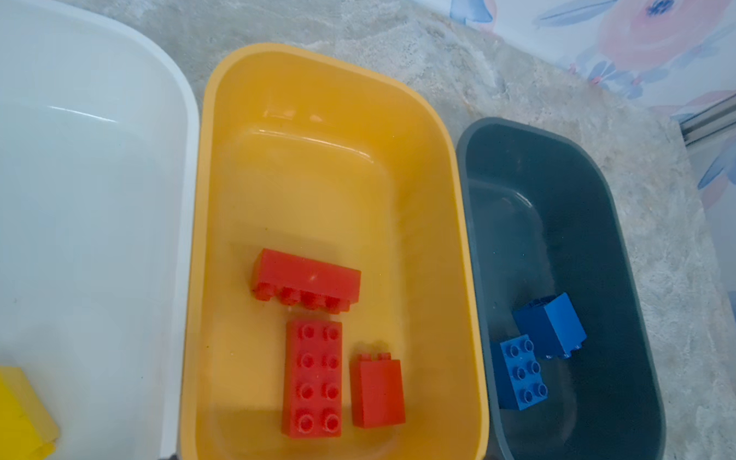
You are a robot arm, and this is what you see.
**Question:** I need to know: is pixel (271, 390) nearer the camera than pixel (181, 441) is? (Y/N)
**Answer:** N

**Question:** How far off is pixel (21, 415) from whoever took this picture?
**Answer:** 5.3 inches

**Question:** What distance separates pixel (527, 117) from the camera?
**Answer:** 17.3 inches

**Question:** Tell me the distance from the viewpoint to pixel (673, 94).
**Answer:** 23.7 inches

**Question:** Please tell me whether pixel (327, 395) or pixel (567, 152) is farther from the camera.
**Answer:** pixel (567, 152)

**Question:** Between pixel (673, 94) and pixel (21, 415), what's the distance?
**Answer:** 31.0 inches

